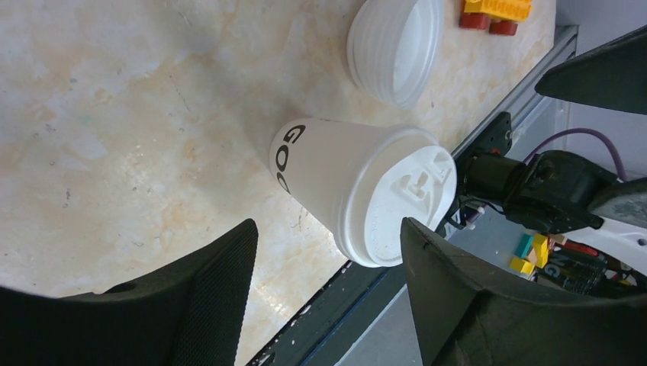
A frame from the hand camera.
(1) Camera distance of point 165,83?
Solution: 20.0 centimetres
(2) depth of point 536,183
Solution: 35.2 centimetres
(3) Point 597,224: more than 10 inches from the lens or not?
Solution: yes
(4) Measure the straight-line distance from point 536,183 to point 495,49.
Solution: 17.8 centimetres
